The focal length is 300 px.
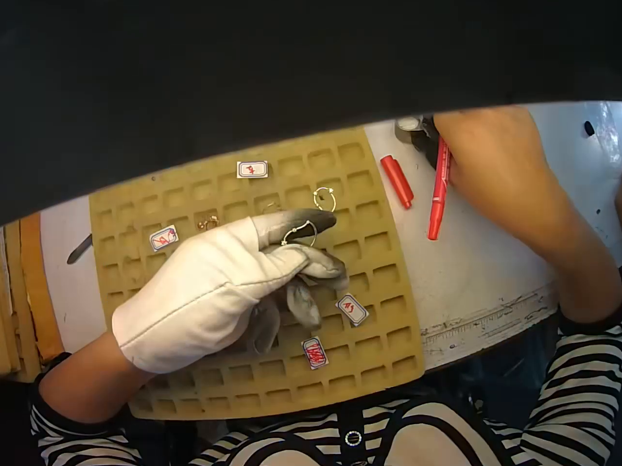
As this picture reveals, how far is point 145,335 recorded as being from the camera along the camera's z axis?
131 mm

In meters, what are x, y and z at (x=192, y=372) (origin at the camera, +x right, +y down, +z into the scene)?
(-0.092, 0.116, 0.210)

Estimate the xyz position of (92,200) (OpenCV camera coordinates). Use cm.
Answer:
(-20.3, -2.7, 22.3)

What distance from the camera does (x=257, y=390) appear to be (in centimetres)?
20.7

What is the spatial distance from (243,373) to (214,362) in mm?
25

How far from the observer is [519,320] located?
22.7 cm

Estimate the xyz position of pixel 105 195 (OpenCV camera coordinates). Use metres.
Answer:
(-0.187, -0.032, 0.225)

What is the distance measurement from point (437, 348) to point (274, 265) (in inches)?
6.72

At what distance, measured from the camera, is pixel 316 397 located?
208 mm

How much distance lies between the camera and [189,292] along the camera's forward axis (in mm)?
137

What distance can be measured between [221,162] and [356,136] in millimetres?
113

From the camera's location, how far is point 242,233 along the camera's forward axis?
159 millimetres

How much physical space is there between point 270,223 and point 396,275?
11.3 cm

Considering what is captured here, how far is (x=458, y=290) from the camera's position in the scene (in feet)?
0.768

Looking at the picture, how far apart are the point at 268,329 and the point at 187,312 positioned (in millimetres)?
54

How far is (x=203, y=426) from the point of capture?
43.4cm

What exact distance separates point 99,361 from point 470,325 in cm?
28.7

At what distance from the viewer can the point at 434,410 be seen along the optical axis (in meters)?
0.208
